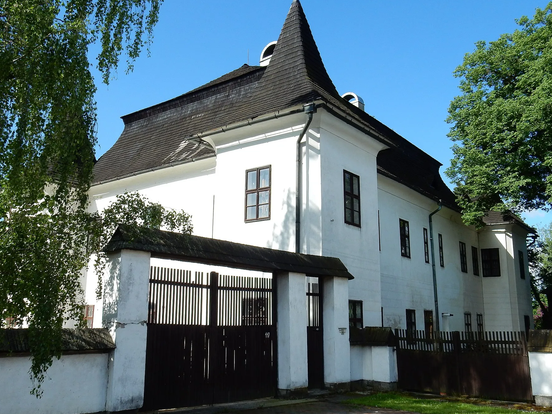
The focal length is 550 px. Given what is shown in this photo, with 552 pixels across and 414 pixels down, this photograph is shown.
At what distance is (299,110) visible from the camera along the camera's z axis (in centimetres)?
1414

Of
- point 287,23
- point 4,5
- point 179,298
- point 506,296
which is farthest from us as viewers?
point 506,296

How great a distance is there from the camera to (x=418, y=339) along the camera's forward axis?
13.6m

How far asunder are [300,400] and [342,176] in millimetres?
6671

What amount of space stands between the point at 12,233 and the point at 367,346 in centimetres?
883

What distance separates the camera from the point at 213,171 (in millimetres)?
17646

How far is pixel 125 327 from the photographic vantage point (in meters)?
7.91

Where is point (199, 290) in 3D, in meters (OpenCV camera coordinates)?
(-1.31, 1.42, 9.35)

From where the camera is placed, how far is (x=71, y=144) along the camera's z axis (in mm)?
7130

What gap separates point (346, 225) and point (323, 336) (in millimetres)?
3815

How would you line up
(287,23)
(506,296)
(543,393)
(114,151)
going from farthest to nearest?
1. (506,296)
2. (114,151)
3. (287,23)
4. (543,393)

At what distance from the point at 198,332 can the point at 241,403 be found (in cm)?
178

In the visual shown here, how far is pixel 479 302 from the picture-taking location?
94.8ft

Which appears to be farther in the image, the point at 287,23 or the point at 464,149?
the point at 464,149

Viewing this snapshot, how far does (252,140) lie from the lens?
51.2 ft

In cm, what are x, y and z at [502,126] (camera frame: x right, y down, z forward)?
(906, -323, 2205)

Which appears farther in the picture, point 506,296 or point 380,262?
point 506,296

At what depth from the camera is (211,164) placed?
17.5 meters

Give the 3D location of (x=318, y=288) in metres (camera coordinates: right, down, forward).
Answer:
(0.96, 1.84, 12.43)

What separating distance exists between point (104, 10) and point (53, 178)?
3.23 metres

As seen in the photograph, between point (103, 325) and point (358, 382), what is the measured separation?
7.00 metres

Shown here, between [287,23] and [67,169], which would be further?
[287,23]

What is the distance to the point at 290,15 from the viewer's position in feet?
59.4
